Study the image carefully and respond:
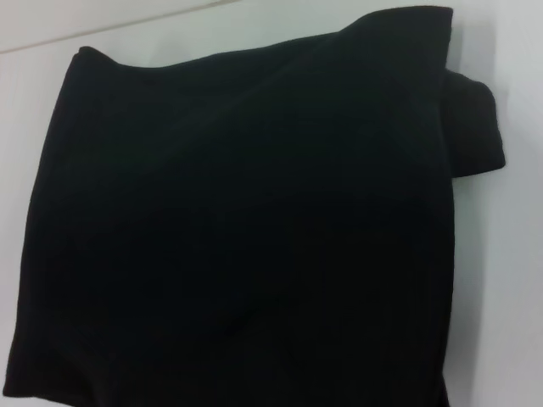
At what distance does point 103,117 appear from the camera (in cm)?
35.2

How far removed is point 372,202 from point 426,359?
0.268 feet

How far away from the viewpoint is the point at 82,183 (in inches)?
12.46

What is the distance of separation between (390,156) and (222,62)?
0.455ft

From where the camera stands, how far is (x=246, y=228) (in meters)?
0.279

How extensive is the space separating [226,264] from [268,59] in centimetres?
13.5

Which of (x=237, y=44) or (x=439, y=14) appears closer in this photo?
(x=439, y=14)

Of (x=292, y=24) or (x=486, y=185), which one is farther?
(x=292, y=24)

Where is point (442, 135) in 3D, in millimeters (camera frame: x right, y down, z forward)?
(85, -36, 266)

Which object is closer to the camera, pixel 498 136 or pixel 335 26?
pixel 498 136

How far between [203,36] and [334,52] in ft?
0.405

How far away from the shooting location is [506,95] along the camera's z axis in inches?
10.52

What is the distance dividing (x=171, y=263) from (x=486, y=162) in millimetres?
177

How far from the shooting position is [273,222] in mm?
275

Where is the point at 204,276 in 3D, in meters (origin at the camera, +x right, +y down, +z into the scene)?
(-0.040, 0.040, 0.286)

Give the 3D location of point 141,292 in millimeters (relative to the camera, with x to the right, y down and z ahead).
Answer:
(-78, 50, 297)

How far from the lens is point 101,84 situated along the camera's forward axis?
36.5cm

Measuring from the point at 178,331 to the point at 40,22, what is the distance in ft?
1.161

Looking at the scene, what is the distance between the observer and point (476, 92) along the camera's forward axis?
269mm

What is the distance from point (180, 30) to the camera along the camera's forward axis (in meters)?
0.385

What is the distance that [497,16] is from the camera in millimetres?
278
